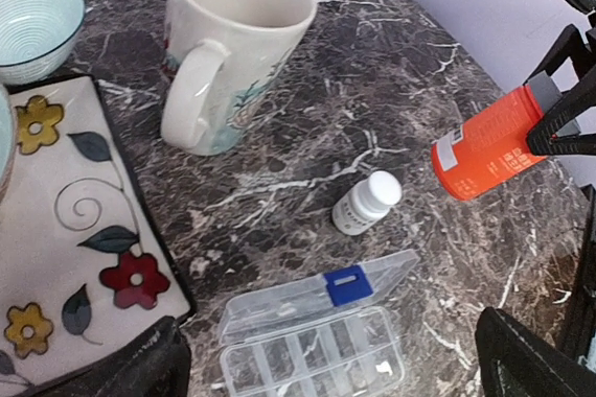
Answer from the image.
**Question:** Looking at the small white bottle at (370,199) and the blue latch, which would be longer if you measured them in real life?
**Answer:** The small white bottle.

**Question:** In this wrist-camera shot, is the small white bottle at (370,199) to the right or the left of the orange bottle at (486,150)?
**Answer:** Left.

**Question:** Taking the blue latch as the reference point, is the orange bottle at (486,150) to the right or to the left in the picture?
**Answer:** Right.

